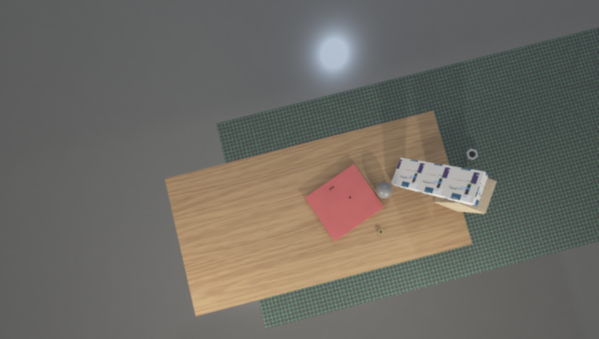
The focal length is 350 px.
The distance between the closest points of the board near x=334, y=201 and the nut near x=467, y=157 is 0.24 m.
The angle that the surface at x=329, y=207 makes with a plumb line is 90 deg.
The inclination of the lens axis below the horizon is 85 deg.
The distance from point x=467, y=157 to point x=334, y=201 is 0.35 m.
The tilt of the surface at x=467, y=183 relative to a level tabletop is 53 deg.
